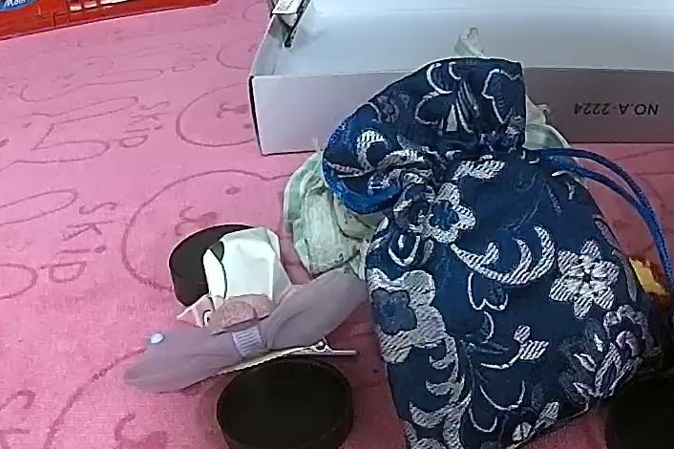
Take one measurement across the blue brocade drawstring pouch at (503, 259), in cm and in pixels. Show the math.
Actual size ≈ 9.0 cm
Endpoints: (436, 61), (560, 426)
Size in the image = √((560 − 436)² + (426 − 61)²) = 385 px
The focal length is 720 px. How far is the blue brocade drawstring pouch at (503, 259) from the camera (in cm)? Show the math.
Depth = focal length × actual size / size in the image = 720 × 9.0 / 385 = 16.8 cm
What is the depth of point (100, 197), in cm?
26.6
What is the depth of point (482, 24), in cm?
41.5
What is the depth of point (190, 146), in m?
0.30
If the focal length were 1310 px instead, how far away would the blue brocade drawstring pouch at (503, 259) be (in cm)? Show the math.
Depth = focal length × actual size / size in the image = 1310 × 9.0 / 385 = 30.6 cm
